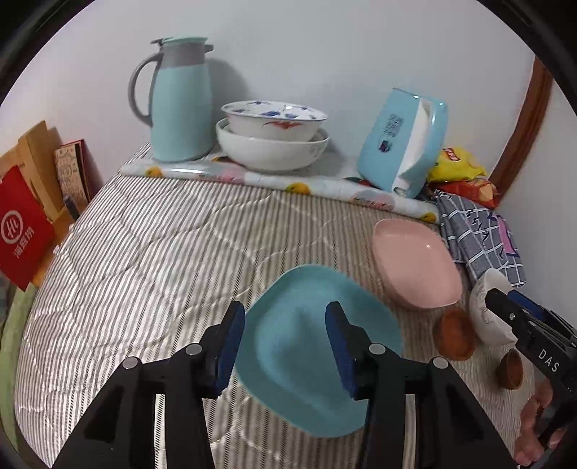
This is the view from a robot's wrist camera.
what is distance of pixel (220,143) to the camera
Answer: 0.313m.
Pixel (141,154) — depth?
Answer: 0.374m.
Tell me if pixel (222,115) is nearer to the camera than 0.17m. Yes or no?
Answer: No.
Can you measure pixel (220,143) to pixel (141,154)?
Answer: 0.220m.
Find the depth of pixel (252,358).
Answer: 0.175m.
Estimate how far from the lens pixel (122,242) is.
Answer: 0.241m.
Is pixel (371,144) more than 0.2m from where the picture was taken? Yes or no?
Answer: Yes.
Pixel (371,144) is how far from pixel (368,86)?
Answer: 0.150m.
